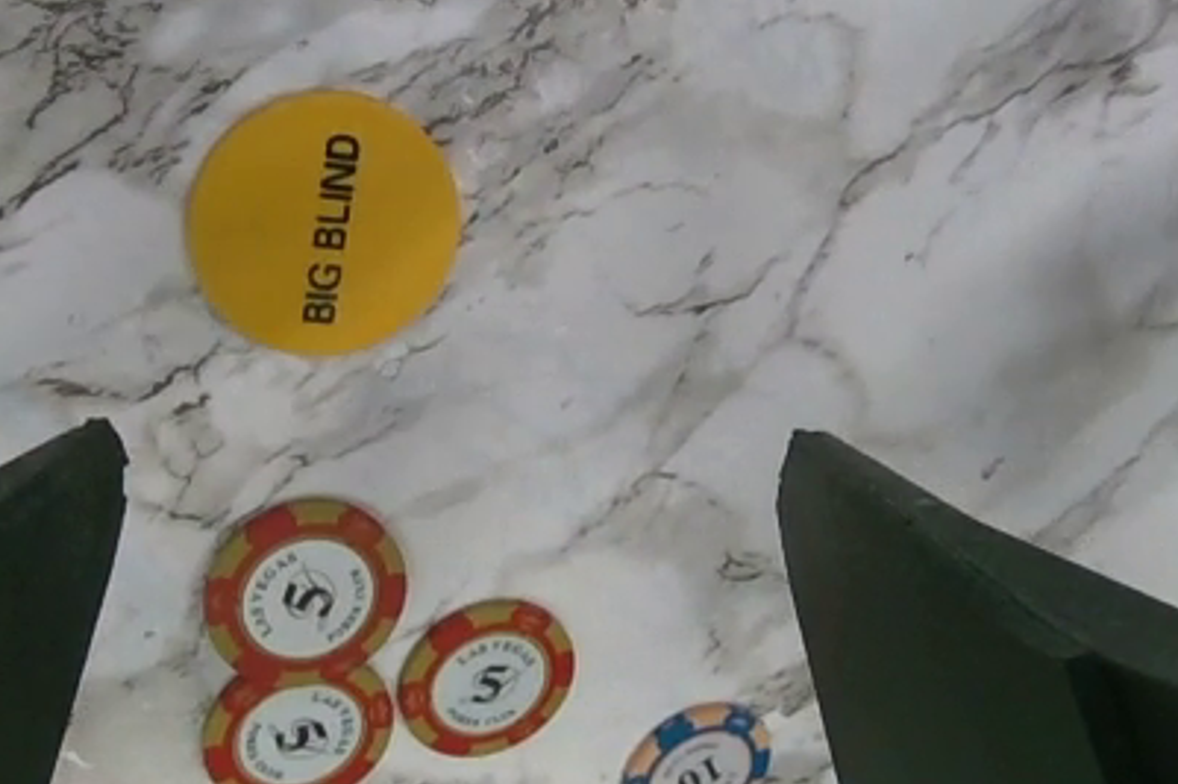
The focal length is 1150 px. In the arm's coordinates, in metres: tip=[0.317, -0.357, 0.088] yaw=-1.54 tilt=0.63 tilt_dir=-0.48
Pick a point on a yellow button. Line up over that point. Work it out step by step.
Yellow button: at (324, 227)
Where the gripper would land: (342, 309)
Gap right in the picture ≈ -0.003 m
Gap up in the picture ≈ 0.015 m
Picture right, in the arm's axes = (cos(yaw), sin(yaw)) = (cos(-1.54), sin(-1.54)) = (0.031, -1.000)
Picture up, in the arm's axes = (-sin(yaw), cos(yaw)) = (1.000, 0.031)
Move = gap right × picture right + gap up × picture up = -0.003 × (0.031, -1.000) + 0.015 × (1.000, 0.031) = (0.015, 0.003) m
Goal = tip + move = (0.317, -0.357) + (0.015, 0.003) = (0.332, -0.354) m
Length of the move = √(0.015² + 0.003²) = 0.015 m
Lined up before moving (within 0.02 m)? 0.015 < 0.02, so yes
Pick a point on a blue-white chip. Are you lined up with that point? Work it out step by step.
Blue-white chip: at (697, 770)
Where the gripper would land: (342, 309)
Gap right in the picture ≈ 0.083 m
Gap up in the picture ≈ -0.134 m
Picture right, in the arm's axes = (cos(yaw), sin(yaw)) = (cos(-1.54), sin(-1.54)) = (0.031, -1.000)
Picture up, in the arm's axes = (-sin(yaw), cos(yaw)) = (1.000, 0.031)
Move = gap right × picture right + gap up × picture up = 0.083 × (0.031, -1.000) + (-0.134) × (1.000, 0.031) = (-0.131, -0.087) m
Goal = tip + move = (0.317, -0.357) + (-0.131, -0.087) = (0.186, -0.444) m
Length of the move = √((-0.131)² + (-0.087)²) = 0.157 m
Lined up (within 0.02 m)? 0.157 ≥ 0.02, so no
